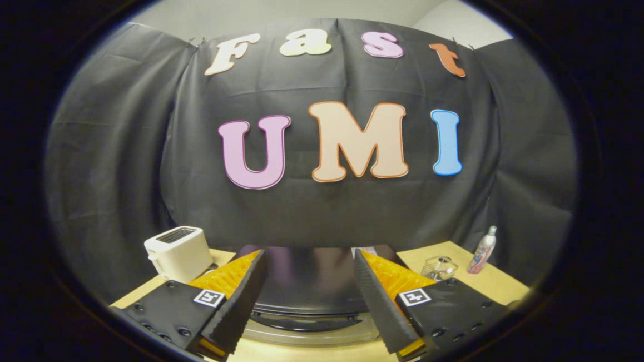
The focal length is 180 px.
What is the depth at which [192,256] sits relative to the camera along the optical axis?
1.260ft

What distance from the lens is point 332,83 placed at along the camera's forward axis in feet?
1.889

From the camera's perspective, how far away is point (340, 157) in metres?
0.605

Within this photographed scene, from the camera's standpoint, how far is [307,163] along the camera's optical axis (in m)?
0.614

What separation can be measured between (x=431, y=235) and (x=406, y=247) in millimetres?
126

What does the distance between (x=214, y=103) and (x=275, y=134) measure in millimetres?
344

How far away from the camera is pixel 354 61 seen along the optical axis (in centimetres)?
56.0

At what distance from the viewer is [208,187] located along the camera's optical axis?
0.639 m

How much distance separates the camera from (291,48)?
21.97 inches

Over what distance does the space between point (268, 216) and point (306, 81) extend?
593 mm

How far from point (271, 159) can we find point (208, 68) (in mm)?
662

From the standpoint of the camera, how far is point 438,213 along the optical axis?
2.053 ft

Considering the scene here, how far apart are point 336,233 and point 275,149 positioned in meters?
0.407

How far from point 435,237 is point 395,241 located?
0.199m

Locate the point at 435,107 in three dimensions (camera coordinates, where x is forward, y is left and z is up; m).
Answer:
(0.572, -0.462, 0.340)

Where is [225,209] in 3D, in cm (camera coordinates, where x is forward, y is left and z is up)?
(64.6, 38.3, -13.0)

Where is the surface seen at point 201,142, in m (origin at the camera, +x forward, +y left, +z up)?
(0.620, 0.500, 0.186)

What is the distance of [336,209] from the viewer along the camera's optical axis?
63.0cm
